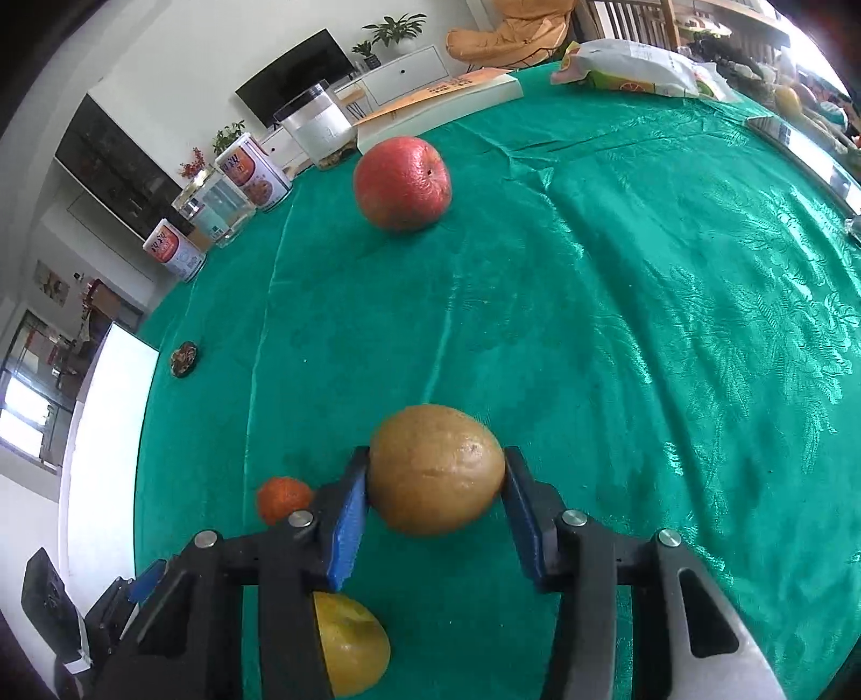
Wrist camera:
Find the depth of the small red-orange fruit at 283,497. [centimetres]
13.4 cm

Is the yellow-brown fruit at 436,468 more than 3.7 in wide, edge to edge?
no

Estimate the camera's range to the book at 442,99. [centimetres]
28.2 cm

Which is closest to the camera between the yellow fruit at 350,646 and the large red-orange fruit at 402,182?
the yellow fruit

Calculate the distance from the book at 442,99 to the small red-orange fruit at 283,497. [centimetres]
39.9 cm

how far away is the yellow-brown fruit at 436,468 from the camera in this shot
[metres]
0.094 m

